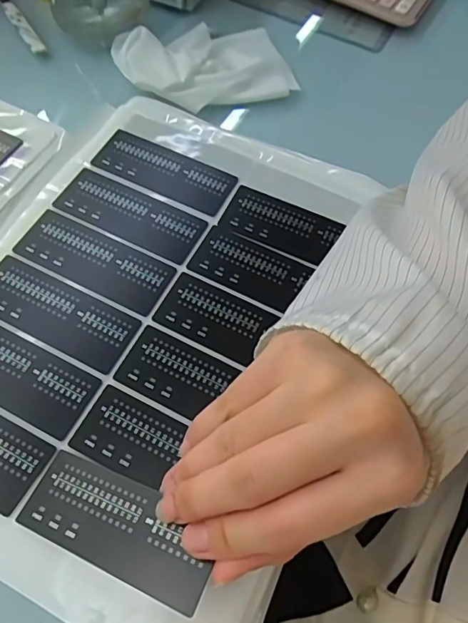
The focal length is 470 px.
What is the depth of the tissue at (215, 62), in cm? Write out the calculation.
Edge pixels: (120, 72), (286, 63)
Actual size ≈ 14.2 cm
Size in pixels = √((286 - 120)² + (72 - 63)²) = 166 px
Depth = focal length · actual size / size in pixels = 470 · 14.2 / 166 = 40.2 cm
